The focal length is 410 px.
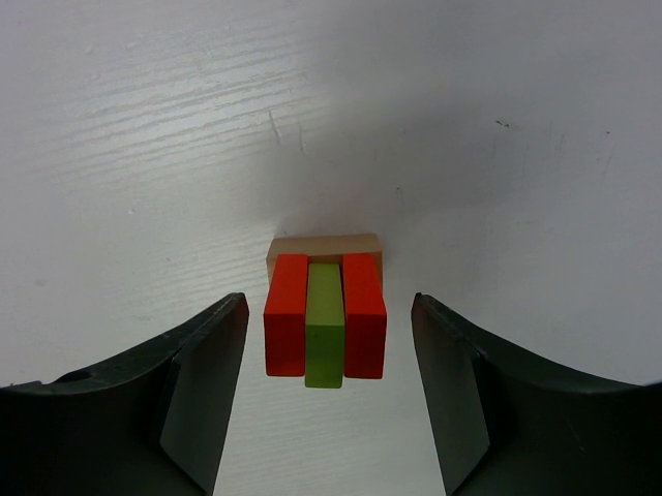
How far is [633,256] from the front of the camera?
199 mm

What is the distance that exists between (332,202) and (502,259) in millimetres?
89

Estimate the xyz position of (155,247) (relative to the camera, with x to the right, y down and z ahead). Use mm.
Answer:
(-83, 1, 196)

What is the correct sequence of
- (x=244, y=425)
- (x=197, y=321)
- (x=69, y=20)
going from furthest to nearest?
1. (x=244, y=425)
2. (x=69, y=20)
3. (x=197, y=321)

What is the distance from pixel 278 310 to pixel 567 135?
148 millimetres

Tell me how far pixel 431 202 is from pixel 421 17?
0.252ft

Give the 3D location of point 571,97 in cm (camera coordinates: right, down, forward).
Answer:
(10.4, -6.3, 17.2)

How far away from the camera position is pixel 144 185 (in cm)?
18.5

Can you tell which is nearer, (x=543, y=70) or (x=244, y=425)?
(x=543, y=70)

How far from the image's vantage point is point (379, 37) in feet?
0.54

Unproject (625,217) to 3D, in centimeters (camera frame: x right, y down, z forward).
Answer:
(14.2, -1.4, 19.2)

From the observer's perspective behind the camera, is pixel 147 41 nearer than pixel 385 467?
Yes

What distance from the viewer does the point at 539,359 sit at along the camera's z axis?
8.5 centimetres

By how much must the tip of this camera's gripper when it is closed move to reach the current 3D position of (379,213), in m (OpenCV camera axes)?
(0.024, -0.036, 0.042)

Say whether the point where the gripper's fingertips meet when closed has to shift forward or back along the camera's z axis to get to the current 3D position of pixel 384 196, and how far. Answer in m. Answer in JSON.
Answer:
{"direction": "forward", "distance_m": 0.039}

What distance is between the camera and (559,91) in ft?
0.56

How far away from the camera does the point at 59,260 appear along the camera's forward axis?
0.653ft

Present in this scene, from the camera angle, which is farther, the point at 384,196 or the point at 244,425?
the point at 244,425

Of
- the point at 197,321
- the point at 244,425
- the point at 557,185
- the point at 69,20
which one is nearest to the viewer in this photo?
the point at 197,321

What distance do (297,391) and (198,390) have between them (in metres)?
0.14

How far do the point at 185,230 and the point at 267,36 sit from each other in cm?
9.4

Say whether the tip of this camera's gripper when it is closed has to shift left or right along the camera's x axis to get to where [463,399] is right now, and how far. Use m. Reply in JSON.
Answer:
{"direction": "right", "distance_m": 0.030}

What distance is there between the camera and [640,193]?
0.614ft

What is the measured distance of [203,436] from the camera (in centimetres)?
10.2

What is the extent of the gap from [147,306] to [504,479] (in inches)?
7.27

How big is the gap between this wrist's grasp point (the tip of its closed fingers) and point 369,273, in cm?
1.9

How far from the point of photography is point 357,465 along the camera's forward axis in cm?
25.1
